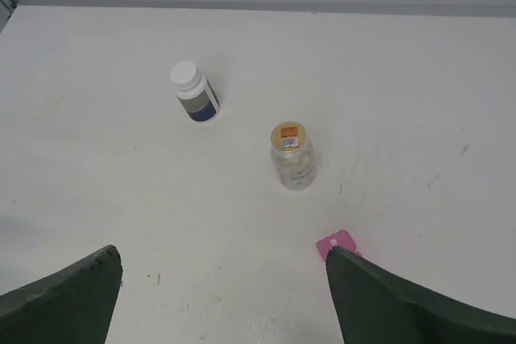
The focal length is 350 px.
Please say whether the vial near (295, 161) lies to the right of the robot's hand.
yes
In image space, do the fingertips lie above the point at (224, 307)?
Yes.
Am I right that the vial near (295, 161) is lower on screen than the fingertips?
No.
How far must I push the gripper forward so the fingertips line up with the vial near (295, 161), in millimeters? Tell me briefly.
214 millimetres from the fingertips.
